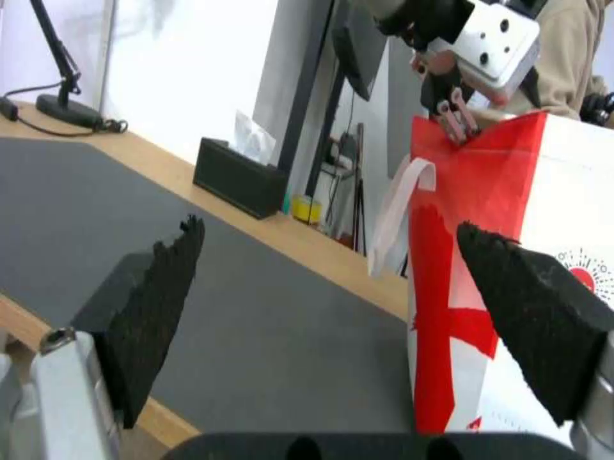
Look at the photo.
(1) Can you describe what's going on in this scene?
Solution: A robot's wrist camera looks across a table with a dark grey surface and a light wood edge, with its own black gripper fingers on either side. On the right stands a red and white bag, with another robotic gripper at its top edge. A black box of tissues and a black stand with a cable sit along the far side of the table.
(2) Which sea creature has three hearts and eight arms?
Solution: An octopus has three hearts and eight arms.
(3) What distance is the bag at <512, 211> from the camera at?
Solution: 245 millimetres.
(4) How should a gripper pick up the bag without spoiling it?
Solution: Hold it gently by its handle or top edge and lift slowly, so the sides don't crush or tear.
